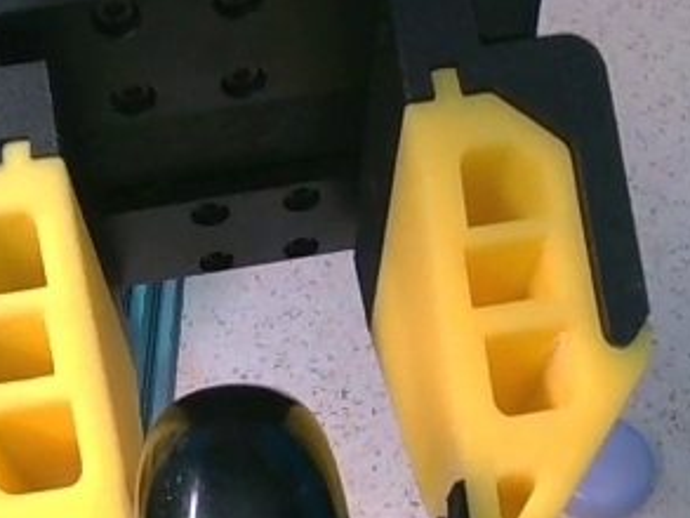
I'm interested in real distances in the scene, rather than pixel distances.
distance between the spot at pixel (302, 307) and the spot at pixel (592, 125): 15.1 inches
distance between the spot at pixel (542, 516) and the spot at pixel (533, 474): 0.2 inches
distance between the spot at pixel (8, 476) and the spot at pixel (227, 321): 15.5 inches
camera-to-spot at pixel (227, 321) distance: 19.5 inches
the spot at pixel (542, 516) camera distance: 4.2 inches
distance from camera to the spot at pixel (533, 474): 4.2 inches
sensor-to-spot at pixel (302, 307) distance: 19.6 inches
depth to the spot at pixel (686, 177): 21.1 inches
